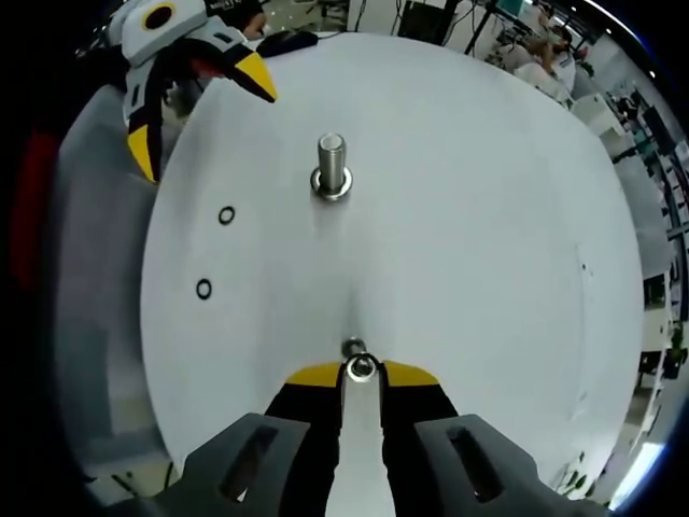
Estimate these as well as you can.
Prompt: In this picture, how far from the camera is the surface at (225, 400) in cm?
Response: 15.9

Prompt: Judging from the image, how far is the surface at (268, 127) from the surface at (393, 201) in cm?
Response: 16.5

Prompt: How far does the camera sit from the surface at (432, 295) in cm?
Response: 19.0

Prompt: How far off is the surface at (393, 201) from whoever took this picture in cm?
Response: 20.4

